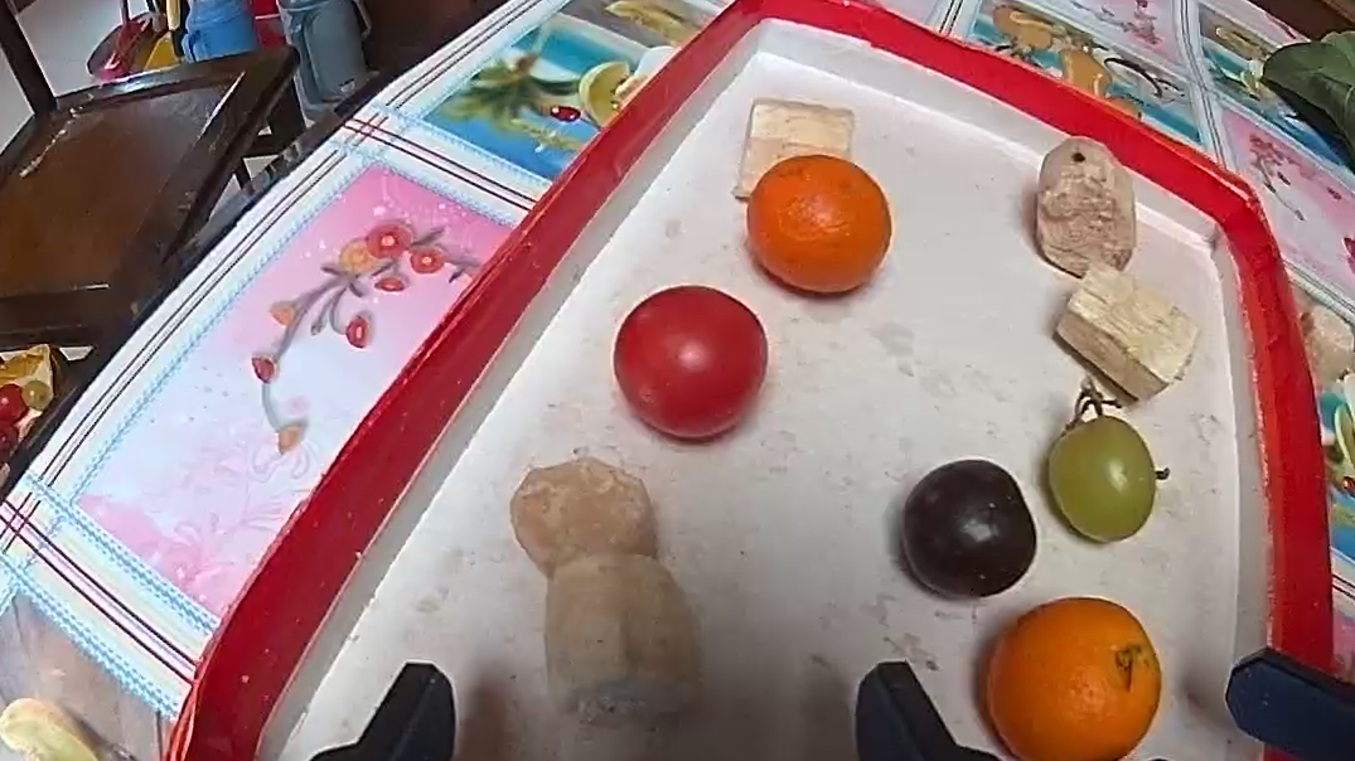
In a mirrored, selfie-style preview of this shot, which way from the green grape at pixel <1101, 463> is the red tomato at pixel <687, 349>: right or left?
Right
In the picture, is moving to the green grape at pixel <1101, 463> from the centre a move away from or towards the right edge?
Towards
